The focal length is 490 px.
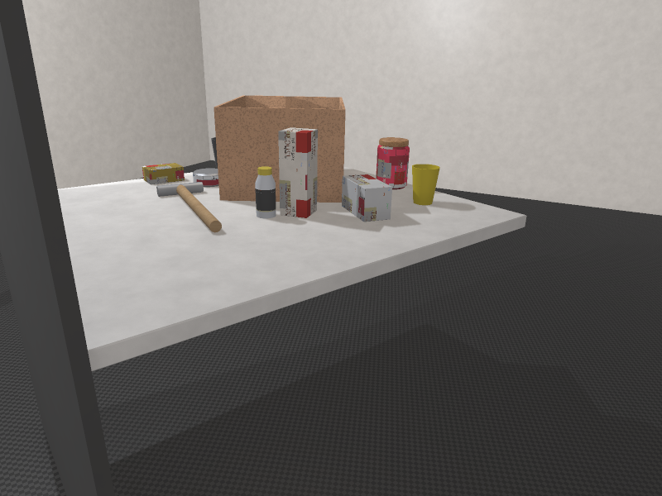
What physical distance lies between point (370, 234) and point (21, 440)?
3.876 feet

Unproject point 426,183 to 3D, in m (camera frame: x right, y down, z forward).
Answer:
(0.227, -0.152, 1.156)

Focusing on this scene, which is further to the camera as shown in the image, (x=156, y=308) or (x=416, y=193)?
(x=416, y=193)

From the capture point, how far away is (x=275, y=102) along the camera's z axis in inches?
58.36

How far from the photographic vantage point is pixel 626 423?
4.878ft

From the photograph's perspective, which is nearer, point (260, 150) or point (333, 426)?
point (260, 150)

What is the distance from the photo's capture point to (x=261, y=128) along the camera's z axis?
44.32 inches

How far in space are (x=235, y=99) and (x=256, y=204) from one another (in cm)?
42.0

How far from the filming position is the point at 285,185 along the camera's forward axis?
1056mm

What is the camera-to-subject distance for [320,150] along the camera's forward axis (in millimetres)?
1144

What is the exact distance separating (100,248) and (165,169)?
50.4 centimetres

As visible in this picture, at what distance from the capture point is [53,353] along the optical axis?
0.687 meters

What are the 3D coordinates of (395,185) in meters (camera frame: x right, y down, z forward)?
(0.173, -0.168, 1.311)

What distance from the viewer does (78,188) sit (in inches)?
50.14

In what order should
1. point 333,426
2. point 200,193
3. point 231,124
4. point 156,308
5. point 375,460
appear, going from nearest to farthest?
point 156,308, point 231,124, point 200,193, point 375,460, point 333,426

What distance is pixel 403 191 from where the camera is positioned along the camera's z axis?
1.306 metres

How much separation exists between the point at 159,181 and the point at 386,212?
657mm
